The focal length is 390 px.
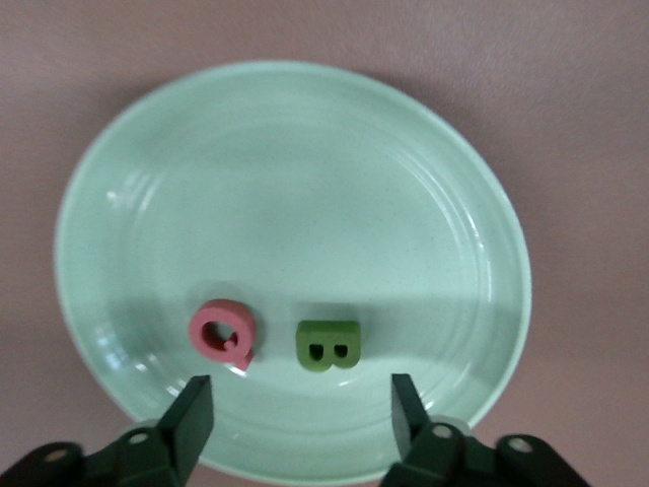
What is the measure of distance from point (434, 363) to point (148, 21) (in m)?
0.191

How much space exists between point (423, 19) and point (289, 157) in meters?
0.071

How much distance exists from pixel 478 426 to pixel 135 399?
0.584 feet

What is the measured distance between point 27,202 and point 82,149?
4.2 centimetres

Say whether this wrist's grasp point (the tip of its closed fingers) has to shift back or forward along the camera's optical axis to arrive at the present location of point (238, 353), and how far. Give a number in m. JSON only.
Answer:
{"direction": "forward", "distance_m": 0.028}

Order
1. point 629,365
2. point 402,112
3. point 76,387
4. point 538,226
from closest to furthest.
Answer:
point 402,112 → point 538,226 → point 629,365 → point 76,387

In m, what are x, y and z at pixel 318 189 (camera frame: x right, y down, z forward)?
(-0.003, -0.024, 0.166)

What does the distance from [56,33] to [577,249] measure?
0.765 feet

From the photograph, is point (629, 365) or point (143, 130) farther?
point (629, 365)

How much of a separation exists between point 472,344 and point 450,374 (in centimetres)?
1.9

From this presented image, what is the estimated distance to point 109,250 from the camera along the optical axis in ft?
0.569

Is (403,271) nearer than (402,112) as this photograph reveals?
No

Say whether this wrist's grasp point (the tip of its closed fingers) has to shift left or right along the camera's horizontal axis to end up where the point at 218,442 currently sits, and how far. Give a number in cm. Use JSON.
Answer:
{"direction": "left", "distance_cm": 4.6}

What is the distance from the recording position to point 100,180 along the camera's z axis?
15.5cm

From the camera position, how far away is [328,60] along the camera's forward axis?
0.150 m

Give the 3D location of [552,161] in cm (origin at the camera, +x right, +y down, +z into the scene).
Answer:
(9.0, -3.3, 15.6)

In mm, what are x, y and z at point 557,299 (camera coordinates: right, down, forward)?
(105, 25, 177)

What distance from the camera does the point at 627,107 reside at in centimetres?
14.6

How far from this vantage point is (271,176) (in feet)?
0.543

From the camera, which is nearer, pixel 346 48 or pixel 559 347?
pixel 346 48

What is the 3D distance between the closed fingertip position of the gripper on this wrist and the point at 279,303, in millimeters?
42

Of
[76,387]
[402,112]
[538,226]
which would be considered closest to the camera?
[402,112]

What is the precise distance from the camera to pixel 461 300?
175 mm

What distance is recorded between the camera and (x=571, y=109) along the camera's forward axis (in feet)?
0.486

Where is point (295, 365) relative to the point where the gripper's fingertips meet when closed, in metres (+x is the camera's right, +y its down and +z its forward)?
(-0.005, 0.002, 0.036)

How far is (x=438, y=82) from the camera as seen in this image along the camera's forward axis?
5.88 inches

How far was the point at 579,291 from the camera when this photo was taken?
17.5 centimetres
